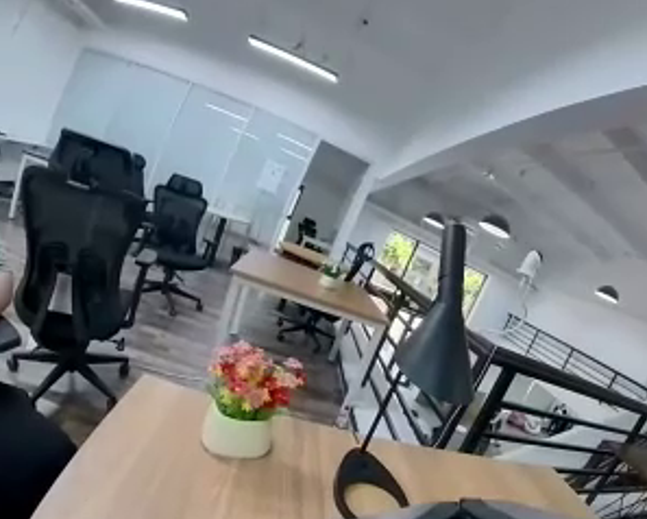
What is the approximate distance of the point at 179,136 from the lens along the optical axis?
16.164 feet

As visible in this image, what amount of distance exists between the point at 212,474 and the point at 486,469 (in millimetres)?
670

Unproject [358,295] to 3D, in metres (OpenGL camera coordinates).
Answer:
(0.251, -0.264, -2.482)

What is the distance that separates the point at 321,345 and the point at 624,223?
461.0 centimetres

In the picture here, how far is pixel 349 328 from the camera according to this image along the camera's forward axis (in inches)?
133.98

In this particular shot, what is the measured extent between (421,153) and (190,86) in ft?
11.80

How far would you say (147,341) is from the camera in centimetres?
228.6

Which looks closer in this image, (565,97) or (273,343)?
(565,97)

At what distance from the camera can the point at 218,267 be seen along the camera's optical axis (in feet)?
15.71

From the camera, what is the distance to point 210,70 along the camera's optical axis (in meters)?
4.92

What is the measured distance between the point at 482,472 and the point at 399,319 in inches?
67.54

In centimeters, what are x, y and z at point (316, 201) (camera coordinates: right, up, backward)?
(-11.9, 93.2, -560.1)

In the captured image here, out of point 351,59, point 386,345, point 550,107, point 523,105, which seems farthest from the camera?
point 351,59

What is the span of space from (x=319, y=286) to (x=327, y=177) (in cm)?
354.2

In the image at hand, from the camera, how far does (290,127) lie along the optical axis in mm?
5225

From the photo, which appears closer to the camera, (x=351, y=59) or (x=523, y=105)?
(x=523, y=105)

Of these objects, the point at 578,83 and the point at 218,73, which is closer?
the point at 578,83

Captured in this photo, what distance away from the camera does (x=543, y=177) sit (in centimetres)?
410.0

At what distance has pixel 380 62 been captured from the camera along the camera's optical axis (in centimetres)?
432.7

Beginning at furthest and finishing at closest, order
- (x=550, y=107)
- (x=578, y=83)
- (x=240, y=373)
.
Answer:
(x=550, y=107) → (x=578, y=83) → (x=240, y=373)

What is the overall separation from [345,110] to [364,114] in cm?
30.4

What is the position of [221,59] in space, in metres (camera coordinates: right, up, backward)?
(-1.626, 2.902, -4.904)

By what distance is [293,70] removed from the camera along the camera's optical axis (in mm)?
5099
